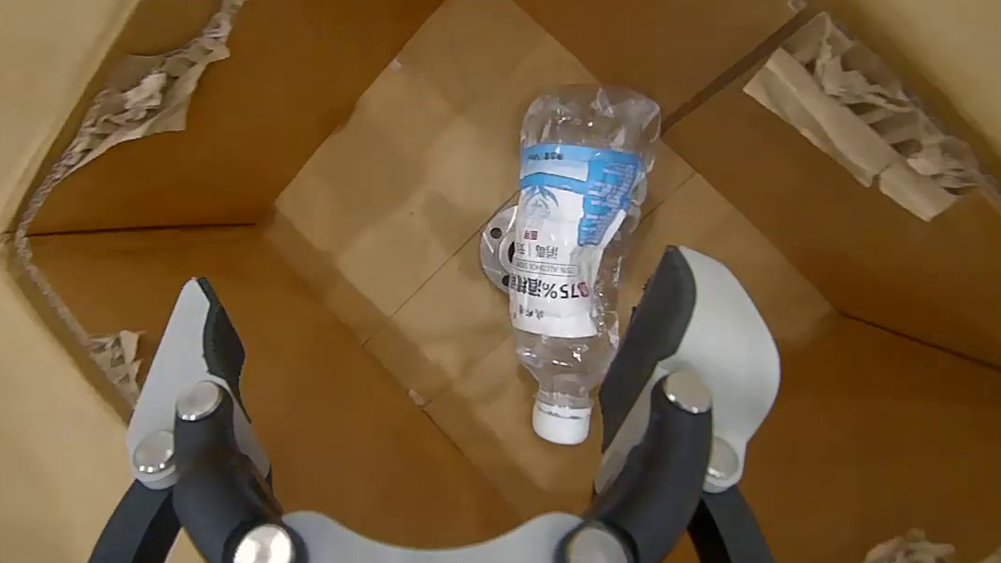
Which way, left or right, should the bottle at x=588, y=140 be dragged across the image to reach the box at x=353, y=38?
left
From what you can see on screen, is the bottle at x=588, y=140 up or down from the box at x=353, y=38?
down
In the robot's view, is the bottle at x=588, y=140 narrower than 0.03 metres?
no
